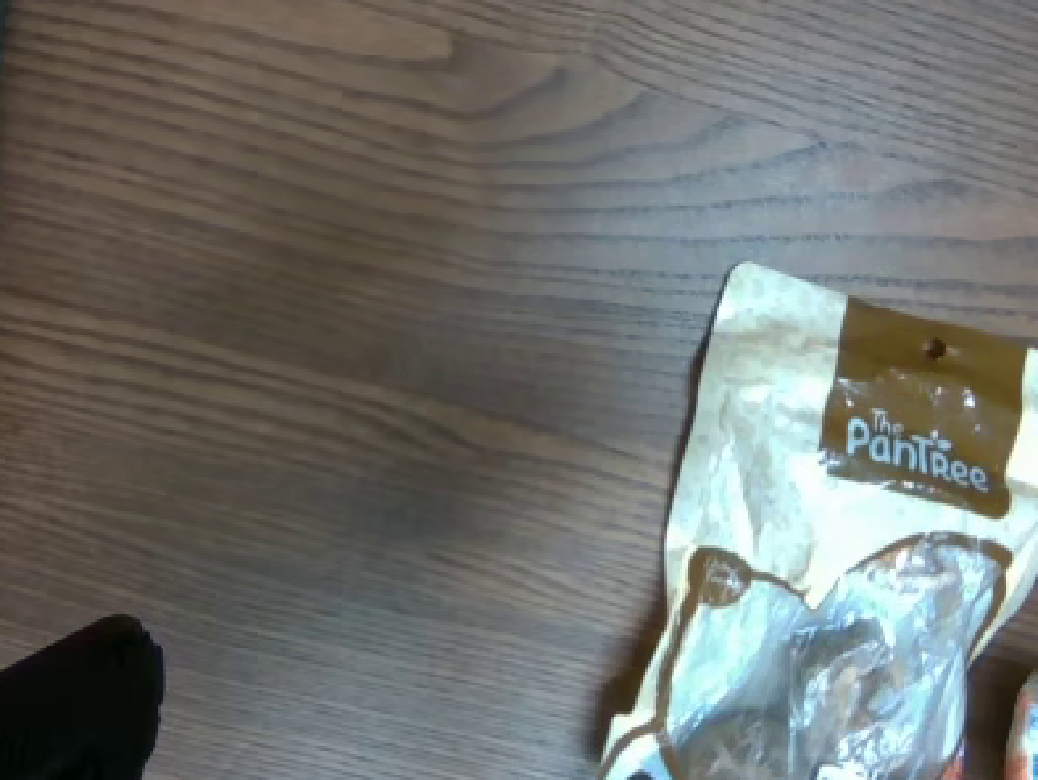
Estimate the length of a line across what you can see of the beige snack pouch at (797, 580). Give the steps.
Real size ≈ 12.8 cm
Edges: (664, 546), (993, 631)
Size in pixels = √((993 − 664)² + (631 − 546)²) = 340 px
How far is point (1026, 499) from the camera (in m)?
0.298
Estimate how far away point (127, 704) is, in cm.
8.8
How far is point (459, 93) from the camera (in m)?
0.289
